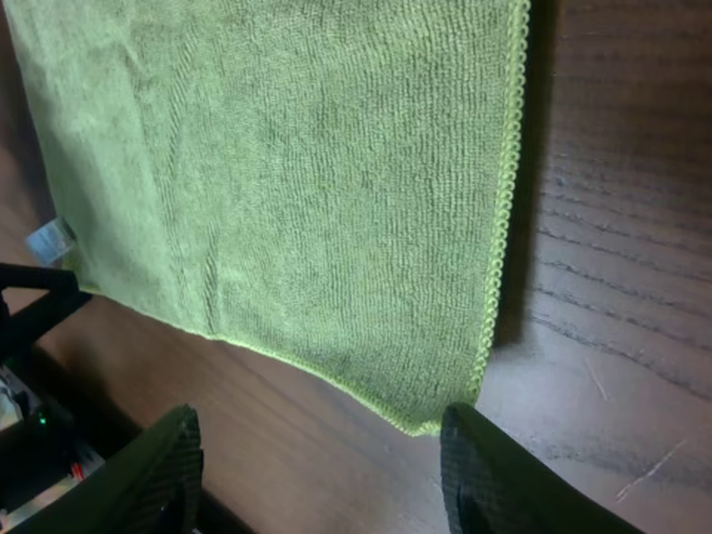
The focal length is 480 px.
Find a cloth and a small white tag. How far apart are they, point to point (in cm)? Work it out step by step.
Cloth: at (281, 134), depth ≈ 18.3 cm
Small white tag: at (49, 242), depth ≈ 31.1 cm
Gap across the image ≈ 16.3 cm
Depth gap = 31.1 − 18.3 = 12.8 cm
Total distance = √(gap across the image² + depth gap²) = √(16.3² + 12.8²) = 20.7 cm
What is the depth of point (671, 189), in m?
0.11
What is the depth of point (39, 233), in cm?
31.1
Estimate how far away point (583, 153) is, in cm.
12.3
